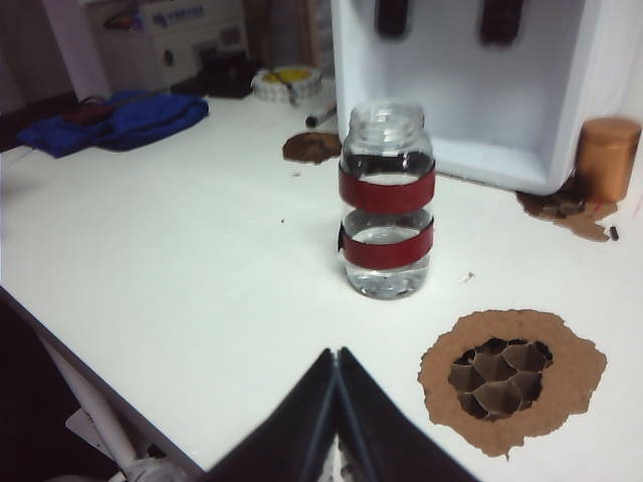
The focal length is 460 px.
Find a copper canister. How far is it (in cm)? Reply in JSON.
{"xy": [608, 143], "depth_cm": 40.5}
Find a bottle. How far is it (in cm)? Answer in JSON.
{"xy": [387, 163], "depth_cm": 28.6}
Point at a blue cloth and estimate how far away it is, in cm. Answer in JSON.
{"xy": [148, 119], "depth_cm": 65.0}
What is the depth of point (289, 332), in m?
0.322
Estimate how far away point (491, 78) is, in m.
0.461
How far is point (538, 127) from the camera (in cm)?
46.0
